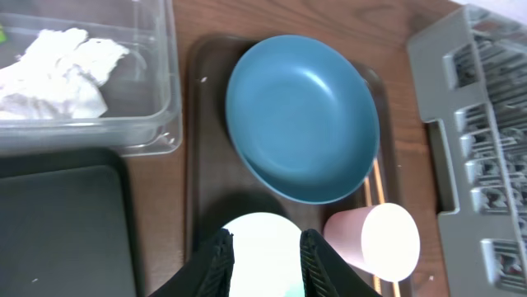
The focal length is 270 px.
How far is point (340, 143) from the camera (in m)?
0.364
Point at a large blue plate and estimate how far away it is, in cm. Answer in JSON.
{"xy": [302, 120], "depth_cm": 35.9}
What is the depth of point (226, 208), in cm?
29.8
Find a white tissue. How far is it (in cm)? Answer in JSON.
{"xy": [50, 82], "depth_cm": 23.6}
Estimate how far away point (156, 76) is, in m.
0.294
